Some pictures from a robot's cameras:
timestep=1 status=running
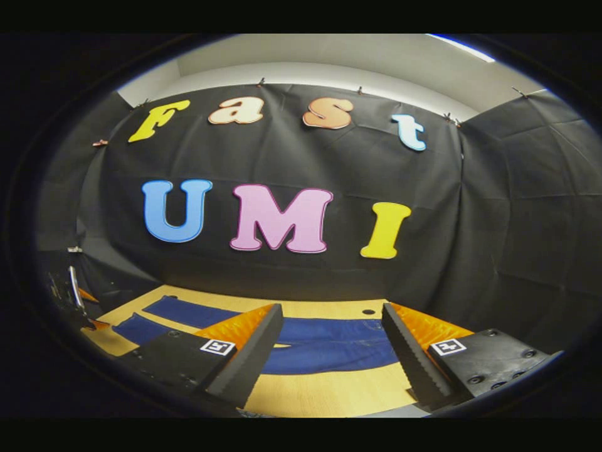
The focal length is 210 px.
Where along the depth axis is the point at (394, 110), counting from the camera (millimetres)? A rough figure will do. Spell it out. six hundred seventy-three millimetres
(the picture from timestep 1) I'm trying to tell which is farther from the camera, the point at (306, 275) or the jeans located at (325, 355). the point at (306, 275)
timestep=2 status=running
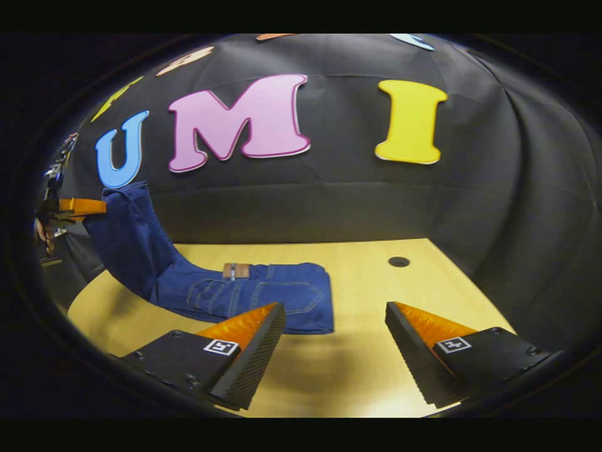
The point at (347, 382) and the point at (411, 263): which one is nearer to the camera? the point at (347, 382)
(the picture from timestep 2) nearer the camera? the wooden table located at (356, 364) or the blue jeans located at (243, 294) the wooden table
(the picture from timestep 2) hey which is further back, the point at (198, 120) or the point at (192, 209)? the point at (192, 209)
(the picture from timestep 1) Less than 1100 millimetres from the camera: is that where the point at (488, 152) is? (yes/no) yes
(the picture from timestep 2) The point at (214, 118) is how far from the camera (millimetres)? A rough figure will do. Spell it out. four hundred five millimetres
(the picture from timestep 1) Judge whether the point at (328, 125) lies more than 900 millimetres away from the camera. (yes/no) no
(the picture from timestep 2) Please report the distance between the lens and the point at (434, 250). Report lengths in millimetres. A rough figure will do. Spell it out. four hundred eighty-one millimetres
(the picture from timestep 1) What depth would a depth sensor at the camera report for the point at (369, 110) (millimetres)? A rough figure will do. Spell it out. six hundred sixty-nine millimetres
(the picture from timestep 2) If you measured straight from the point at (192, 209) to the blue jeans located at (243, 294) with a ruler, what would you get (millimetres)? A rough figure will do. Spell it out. three hundred sixty millimetres
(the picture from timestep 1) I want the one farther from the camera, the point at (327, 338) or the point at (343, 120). the point at (343, 120)
